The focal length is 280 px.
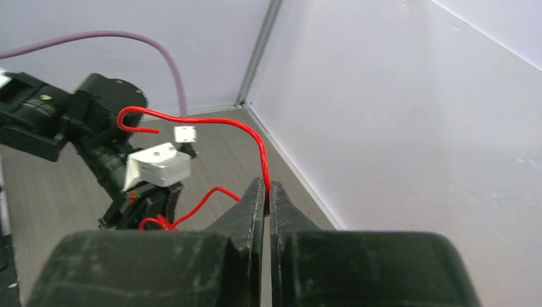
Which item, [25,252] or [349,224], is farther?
[349,224]

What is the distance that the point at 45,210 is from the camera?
58.1 centimetres

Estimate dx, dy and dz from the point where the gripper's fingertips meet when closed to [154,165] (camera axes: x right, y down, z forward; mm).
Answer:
(-116, -6, 130)

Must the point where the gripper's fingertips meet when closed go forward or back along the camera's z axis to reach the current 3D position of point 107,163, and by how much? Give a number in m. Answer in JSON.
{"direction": "forward", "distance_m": 0.180}

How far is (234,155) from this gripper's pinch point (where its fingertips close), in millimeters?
743

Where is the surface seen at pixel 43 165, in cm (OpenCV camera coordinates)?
(-53.9, 2.7, 64.3)

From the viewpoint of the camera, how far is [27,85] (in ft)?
1.040

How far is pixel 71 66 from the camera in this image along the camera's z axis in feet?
2.262

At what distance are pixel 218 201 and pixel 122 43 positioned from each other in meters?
0.484

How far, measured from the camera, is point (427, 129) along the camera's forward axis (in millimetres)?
610

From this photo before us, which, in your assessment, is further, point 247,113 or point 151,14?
point 247,113

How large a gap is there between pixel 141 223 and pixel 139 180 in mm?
59

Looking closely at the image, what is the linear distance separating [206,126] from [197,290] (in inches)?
36.39

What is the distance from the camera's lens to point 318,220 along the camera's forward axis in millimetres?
828

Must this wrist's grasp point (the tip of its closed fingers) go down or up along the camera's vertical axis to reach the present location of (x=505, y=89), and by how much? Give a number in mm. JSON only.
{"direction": "up", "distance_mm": 134}

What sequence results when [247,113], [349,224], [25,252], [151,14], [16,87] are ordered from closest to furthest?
[16,87], [25,252], [151,14], [349,224], [247,113]

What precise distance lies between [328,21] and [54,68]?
0.709m

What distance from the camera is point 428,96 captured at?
1.955 ft

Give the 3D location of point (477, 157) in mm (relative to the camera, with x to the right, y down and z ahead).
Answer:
(410, 6, 548)

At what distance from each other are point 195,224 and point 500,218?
65.6cm

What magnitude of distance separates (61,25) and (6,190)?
1.237ft

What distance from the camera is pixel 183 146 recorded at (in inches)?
12.22

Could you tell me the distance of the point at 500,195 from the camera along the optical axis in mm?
530

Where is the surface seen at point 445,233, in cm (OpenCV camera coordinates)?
(39.2, 18.0, 62.3)

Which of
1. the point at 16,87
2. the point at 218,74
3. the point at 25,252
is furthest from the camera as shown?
the point at 218,74

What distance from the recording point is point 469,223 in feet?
1.906

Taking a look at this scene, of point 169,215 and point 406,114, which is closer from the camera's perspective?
point 169,215
